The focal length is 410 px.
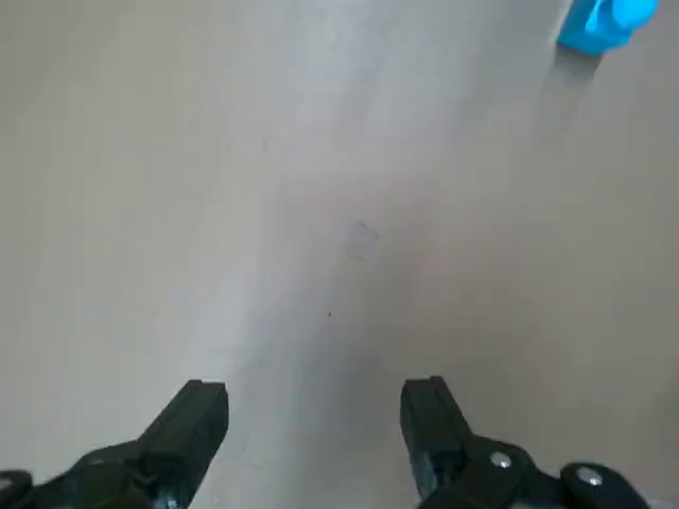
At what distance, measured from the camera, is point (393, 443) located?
1.291 feet

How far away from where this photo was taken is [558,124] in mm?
311

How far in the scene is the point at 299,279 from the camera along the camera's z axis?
34.5cm

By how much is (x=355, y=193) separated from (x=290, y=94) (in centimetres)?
8.8

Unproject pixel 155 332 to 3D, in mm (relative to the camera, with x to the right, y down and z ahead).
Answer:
(-164, 65, 358)

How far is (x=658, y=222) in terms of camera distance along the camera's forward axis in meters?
0.333

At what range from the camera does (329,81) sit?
0.988ft

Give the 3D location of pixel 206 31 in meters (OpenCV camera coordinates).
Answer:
(-0.098, -0.163, 0.291)

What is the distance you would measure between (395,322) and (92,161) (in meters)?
0.276

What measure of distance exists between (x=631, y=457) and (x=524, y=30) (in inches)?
16.04

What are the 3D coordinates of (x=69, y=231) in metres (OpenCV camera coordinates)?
(-0.223, -0.022, 0.332)

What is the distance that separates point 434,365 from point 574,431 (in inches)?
6.25

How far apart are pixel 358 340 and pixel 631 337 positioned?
24.5 centimetres

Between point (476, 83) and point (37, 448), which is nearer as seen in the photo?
point (476, 83)

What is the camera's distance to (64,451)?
0.394m

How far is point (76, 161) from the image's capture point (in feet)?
1.038

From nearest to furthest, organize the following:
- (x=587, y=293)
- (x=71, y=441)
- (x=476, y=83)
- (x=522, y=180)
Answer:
1. (x=476, y=83)
2. (x=522, y=180)
3. (x=587, y=293)
4. (x=71, y=441)

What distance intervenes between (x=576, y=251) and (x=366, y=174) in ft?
0.616

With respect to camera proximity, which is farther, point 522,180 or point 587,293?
point 587,293

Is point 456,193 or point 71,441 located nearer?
point 456,193

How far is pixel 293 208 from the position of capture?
328 mm

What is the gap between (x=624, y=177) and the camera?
0.323 meters

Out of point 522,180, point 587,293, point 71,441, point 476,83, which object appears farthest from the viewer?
point 71,441
